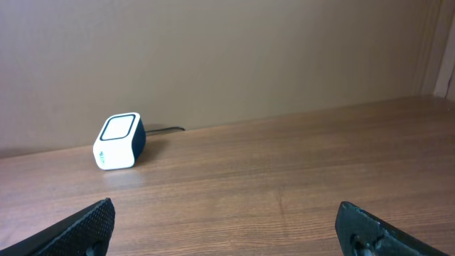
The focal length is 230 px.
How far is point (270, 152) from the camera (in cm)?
47.4
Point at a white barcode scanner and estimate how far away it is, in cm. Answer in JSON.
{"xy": [120, 141], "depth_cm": 49.3}
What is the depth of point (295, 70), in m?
0.581
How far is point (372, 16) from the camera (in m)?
0.530
